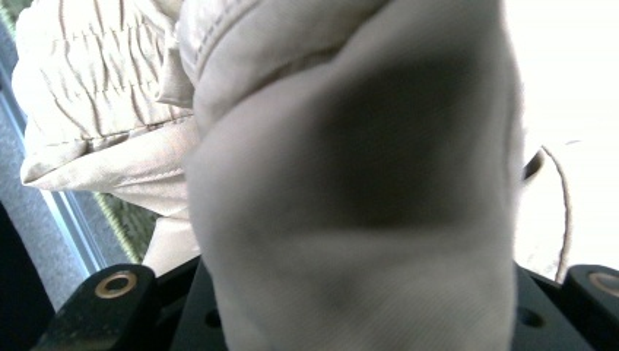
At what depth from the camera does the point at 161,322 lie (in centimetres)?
6.7

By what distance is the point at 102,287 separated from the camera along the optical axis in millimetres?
62

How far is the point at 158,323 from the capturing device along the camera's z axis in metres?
0.067

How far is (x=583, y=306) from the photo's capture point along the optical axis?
0.208ft

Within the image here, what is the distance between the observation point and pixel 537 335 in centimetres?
5.4

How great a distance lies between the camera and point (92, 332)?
5.3 centimetres

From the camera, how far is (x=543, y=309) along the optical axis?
60 millimetres

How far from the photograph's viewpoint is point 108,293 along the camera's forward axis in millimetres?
61
